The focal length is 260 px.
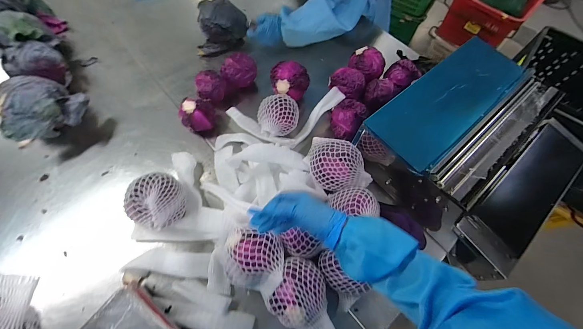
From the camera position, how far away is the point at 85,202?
632 millimetres

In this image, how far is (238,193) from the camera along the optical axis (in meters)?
0.640

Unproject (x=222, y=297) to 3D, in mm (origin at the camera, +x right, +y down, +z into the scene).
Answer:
(-147, 281, 549)

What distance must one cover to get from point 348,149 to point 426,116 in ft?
0.673

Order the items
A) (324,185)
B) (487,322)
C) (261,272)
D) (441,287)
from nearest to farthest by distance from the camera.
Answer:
(487,322) → (441,287) → (261,272) → (324,185)

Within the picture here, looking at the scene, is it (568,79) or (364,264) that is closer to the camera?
(364,264)

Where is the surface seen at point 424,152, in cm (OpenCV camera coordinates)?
(29.5, -2.6, 57.4)

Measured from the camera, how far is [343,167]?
0.604 metres

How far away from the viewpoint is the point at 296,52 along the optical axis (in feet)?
3.133

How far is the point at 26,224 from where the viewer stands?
1.966 feet

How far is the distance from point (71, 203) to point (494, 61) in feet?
3.788

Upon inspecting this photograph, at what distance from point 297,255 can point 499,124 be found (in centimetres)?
56.8

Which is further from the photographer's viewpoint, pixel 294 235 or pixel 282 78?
pixel 282 78

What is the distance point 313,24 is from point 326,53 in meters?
0.128

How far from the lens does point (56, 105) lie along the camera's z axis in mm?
629

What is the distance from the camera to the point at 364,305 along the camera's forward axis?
57.8 cm

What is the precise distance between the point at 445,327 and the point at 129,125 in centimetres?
84.8

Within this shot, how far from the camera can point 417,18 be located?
6.834ft

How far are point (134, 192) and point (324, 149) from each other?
0.421 meters

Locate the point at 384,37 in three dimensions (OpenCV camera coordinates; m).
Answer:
(0.348, -0.472, 0.967)

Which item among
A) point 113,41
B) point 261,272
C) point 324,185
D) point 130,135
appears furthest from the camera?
point 113,41

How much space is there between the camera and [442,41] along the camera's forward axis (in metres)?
1.944
